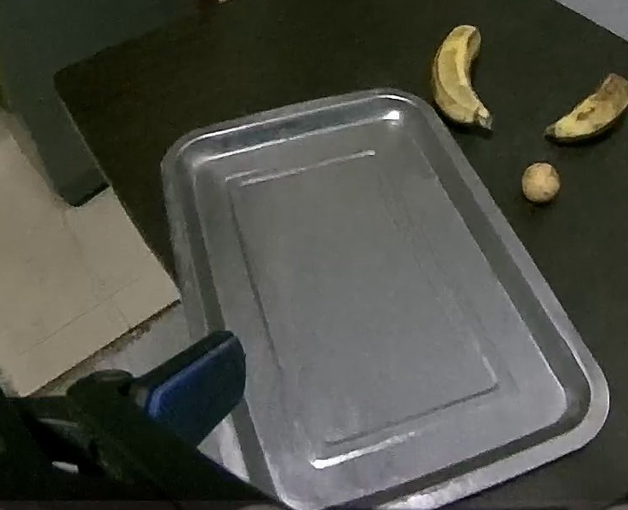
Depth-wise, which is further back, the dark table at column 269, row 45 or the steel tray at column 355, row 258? The dark table
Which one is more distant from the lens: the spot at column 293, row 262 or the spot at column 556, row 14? The spot at column 556, row 14
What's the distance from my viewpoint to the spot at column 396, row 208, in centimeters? Roughly 42.6 cm
